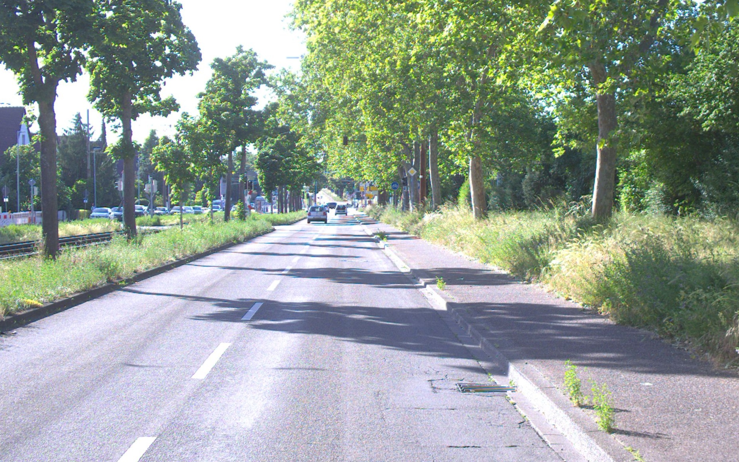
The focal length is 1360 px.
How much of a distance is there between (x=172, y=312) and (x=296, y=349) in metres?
4.93

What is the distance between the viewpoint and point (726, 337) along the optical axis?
11822 mm

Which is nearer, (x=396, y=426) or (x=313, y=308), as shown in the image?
(x=396, y=426)

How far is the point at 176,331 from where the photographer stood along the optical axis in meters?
16.0

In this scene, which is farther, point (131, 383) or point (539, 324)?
point (539, 324)

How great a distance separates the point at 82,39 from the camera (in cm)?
2478

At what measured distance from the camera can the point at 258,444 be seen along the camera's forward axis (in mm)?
8563

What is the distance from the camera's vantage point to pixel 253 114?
211 feet

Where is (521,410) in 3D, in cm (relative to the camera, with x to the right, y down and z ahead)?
(115, 135, 1028)

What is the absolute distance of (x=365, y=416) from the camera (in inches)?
384

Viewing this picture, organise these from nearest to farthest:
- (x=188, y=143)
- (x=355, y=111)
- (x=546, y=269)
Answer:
1. (x=546, y=269)
2. (x=188, y=143)
3. (x=355, y=111)

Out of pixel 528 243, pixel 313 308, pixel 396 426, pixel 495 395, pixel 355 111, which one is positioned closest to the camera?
pixel 396 426

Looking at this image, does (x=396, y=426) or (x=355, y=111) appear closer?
(x=396, y=426)

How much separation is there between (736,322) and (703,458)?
13.6 ft

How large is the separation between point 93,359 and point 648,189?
36110 mm

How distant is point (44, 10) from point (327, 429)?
16476 millimetres

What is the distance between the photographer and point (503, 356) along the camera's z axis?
44.5 ft

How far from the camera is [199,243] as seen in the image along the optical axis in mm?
37402

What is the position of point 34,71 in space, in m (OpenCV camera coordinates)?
(-6.25, -2.96, 25.36)

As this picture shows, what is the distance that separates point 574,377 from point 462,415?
147cm

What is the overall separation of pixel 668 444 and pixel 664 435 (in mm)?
336

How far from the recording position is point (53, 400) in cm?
1049

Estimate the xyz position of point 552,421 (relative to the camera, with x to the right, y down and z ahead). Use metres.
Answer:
(1.30, 1.35, 9.72)
